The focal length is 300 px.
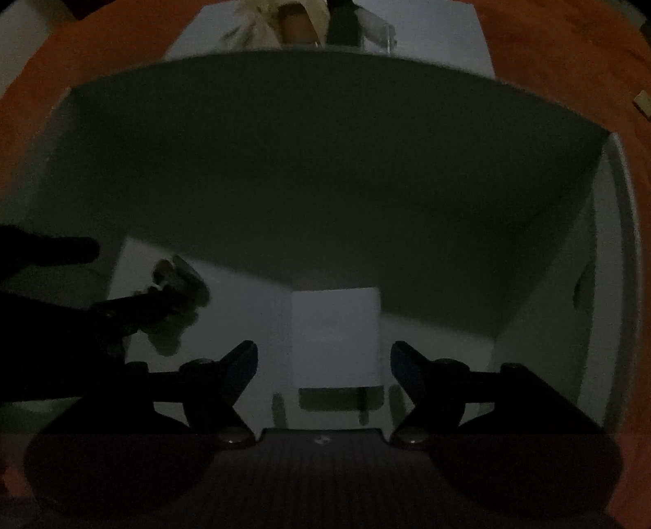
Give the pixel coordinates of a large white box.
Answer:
(572, 285)

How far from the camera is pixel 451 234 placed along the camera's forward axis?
197 millimetres

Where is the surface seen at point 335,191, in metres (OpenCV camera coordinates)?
(0.007, -0.052, 0.215)

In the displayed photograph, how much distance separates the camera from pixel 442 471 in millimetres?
42

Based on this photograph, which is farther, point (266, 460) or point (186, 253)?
point (186, 253)

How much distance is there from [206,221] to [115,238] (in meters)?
0.104

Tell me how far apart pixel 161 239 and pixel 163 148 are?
8.6 cm

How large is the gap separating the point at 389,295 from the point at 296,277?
63mm

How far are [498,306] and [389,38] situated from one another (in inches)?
9.59

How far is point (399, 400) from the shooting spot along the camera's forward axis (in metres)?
0.180

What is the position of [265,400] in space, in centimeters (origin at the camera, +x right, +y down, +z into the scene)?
(-4.1, 9.2, 19.1)

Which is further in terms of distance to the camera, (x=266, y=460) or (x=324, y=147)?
(x=324, y=147)

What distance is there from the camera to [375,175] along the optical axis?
188 millimetres

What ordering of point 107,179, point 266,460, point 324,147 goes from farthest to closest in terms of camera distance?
point 107,179, point 324,147, point 266,460

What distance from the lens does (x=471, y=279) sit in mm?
189

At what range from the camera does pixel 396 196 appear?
0.205 meters

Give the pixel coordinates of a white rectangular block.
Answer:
[336,338]

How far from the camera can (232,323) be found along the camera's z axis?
20.6 cm

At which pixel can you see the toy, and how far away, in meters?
(179, 293), 0.204 meters

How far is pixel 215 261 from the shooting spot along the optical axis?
0.714ft
